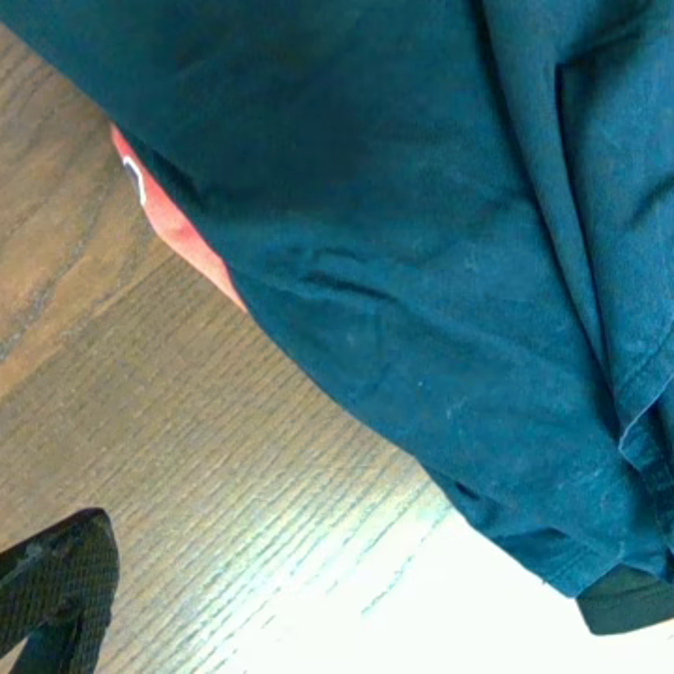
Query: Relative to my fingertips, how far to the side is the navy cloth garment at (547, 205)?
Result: Probably 48 millimetres to the right.
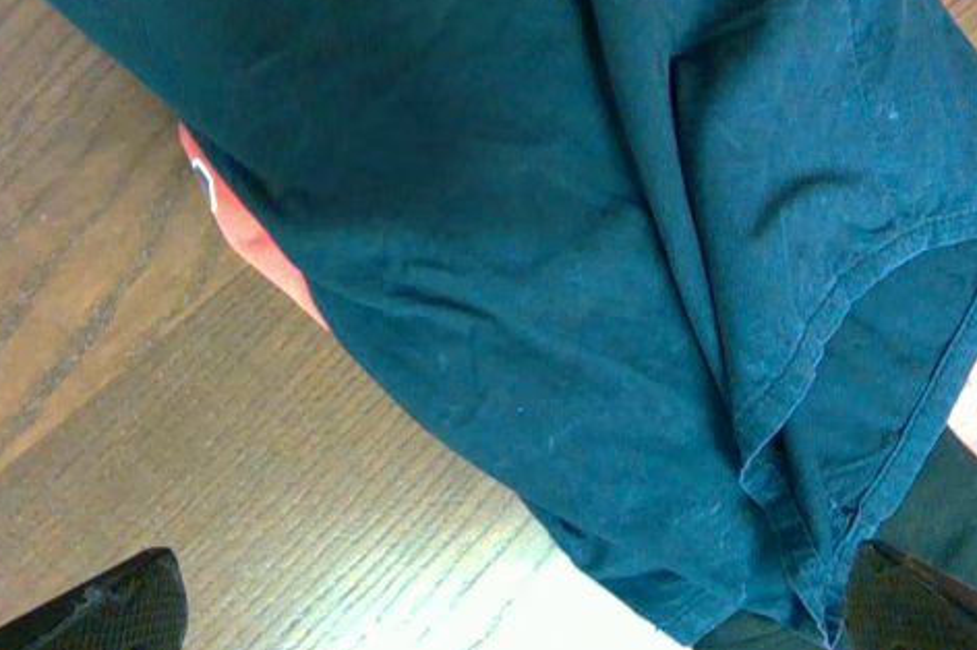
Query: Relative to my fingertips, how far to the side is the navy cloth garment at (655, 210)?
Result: Probably 46 millimetres to the right.
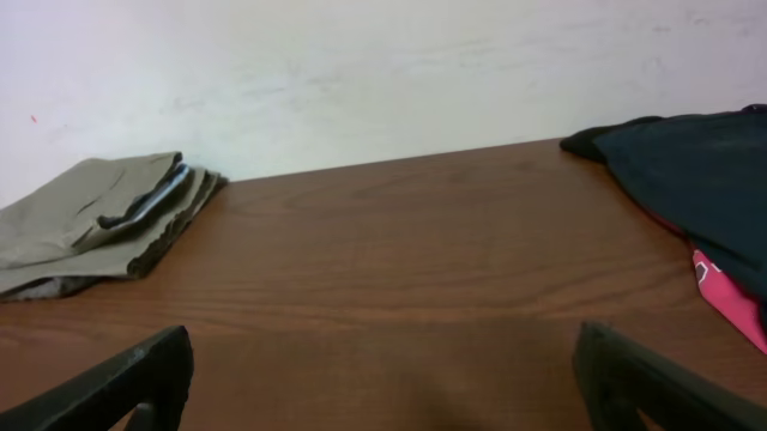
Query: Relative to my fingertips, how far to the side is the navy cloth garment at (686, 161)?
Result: Probably 302 millimetres to the right.
